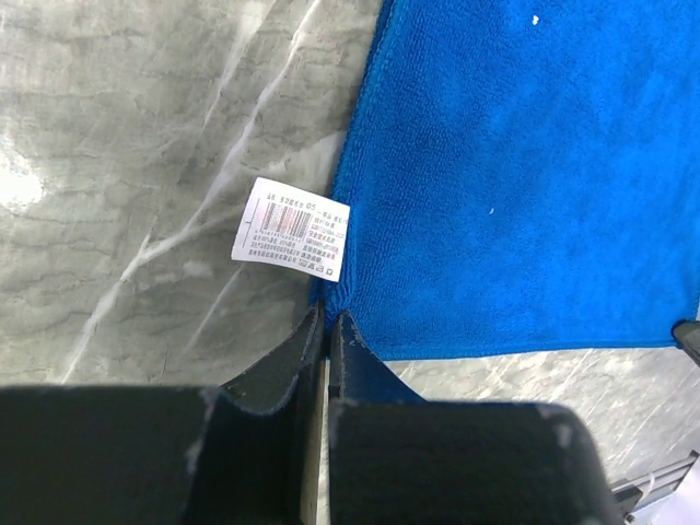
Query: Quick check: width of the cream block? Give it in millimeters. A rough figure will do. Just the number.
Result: Not found
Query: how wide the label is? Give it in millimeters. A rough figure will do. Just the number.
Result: 34
